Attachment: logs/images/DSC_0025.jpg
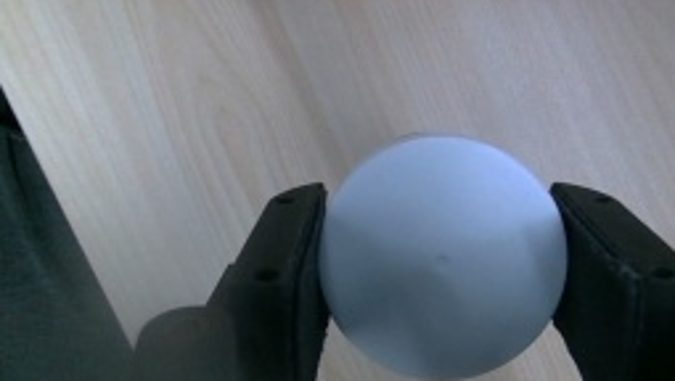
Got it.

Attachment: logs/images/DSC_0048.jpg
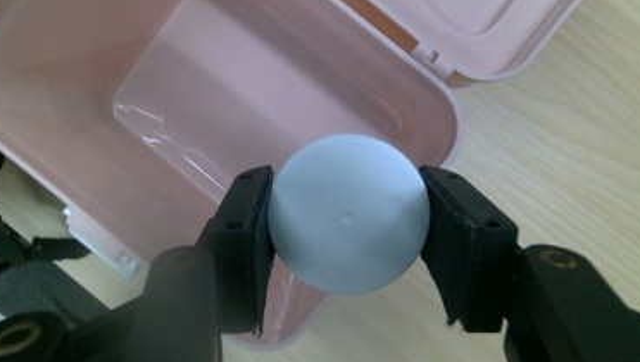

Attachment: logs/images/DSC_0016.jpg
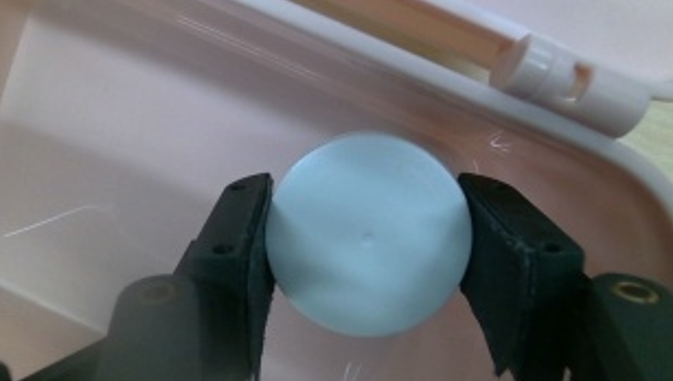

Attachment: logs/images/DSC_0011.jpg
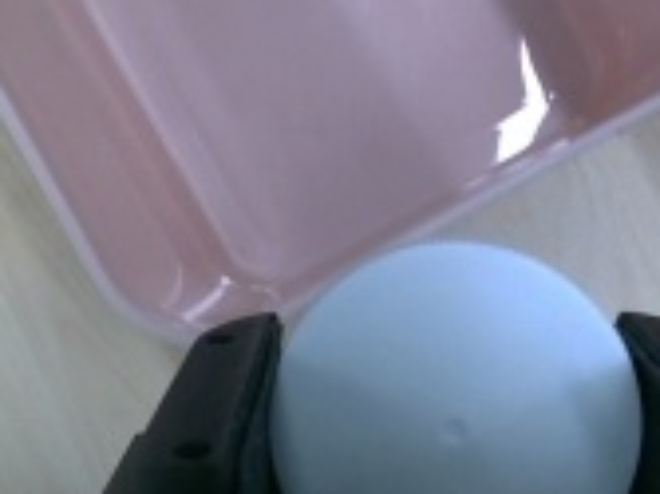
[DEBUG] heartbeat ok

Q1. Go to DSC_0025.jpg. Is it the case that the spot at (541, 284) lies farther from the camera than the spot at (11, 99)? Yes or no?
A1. no

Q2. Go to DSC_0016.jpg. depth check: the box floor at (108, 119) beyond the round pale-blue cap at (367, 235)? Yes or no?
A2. yes

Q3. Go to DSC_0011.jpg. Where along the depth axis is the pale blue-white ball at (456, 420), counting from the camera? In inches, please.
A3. 3.5

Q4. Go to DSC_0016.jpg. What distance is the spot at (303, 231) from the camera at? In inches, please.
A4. 3.6

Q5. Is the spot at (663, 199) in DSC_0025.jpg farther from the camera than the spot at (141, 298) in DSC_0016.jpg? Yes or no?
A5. yes

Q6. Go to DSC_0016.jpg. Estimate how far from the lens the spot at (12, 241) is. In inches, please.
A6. 8.3

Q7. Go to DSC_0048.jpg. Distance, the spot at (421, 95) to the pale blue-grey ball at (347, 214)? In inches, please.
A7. 5.0

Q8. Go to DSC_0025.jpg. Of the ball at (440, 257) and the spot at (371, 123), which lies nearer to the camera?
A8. ball at (440, 257)

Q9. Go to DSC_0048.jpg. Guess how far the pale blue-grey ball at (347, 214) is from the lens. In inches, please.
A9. 3.6

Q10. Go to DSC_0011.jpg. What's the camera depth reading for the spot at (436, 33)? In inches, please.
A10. 12.0

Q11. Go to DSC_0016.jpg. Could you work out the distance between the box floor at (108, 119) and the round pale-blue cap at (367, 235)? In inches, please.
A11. 6.1

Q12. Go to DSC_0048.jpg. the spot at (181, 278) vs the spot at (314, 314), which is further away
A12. spot at (314, 314)

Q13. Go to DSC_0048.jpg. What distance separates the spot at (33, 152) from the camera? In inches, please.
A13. 7.4

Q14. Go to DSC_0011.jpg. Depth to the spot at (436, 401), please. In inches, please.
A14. 3.5

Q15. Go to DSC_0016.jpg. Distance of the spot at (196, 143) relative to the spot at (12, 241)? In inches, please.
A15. 3.9

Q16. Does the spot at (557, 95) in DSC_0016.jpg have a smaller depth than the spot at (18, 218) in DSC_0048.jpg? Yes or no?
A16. yes

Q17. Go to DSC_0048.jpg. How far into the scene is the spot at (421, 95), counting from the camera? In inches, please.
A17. 7.8

